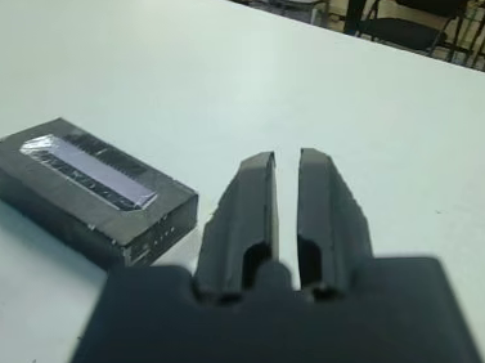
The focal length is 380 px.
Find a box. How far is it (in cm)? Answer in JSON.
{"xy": [113, 207], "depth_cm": 19.2}
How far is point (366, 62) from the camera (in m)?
0.581
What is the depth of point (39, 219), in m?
0.203
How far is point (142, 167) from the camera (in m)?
0.223
